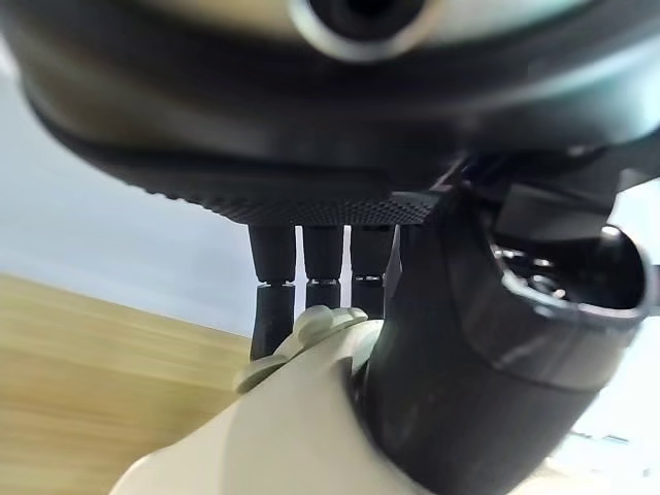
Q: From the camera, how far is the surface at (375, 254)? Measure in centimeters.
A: 14.9 cm.
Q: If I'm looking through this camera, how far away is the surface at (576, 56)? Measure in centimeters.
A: 4.2 cm.
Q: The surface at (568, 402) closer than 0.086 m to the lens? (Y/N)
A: Y.
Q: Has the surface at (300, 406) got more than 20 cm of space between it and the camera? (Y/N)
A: N.
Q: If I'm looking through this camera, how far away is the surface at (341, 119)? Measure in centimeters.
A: 5.0 cm.
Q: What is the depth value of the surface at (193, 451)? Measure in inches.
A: 3.2 in.
